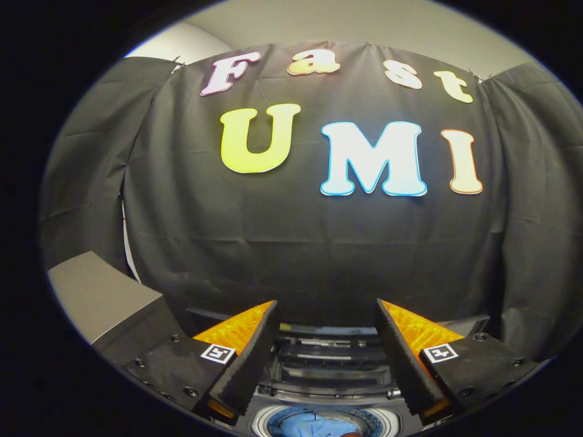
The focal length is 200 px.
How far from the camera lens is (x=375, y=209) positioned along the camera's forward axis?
0.601m

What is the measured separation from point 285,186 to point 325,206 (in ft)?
0.516

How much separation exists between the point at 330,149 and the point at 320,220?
0.909 ft

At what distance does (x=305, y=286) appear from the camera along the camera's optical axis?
2.250 ft

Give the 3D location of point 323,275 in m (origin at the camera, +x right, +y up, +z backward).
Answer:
(0.109, -0.232, -0.666)

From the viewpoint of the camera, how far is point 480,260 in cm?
49.6

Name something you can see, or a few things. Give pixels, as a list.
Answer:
- washing machine (332, 370)
- blue garment (311, 425)
- grey box-like block (98, 297)

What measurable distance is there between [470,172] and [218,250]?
101.0cm

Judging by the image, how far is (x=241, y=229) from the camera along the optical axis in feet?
2.350

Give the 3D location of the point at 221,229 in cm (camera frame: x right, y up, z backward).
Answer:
(-26.5, -4.3, -72.2)

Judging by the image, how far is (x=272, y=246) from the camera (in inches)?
27.58

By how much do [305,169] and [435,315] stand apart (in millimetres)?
845

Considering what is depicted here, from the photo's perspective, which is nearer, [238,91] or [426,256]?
[426,256]

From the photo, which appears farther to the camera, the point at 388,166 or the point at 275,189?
the point at 275,189

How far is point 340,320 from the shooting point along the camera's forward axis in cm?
66.7

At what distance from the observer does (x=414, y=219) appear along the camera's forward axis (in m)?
0.565

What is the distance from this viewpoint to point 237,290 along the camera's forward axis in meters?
0.736
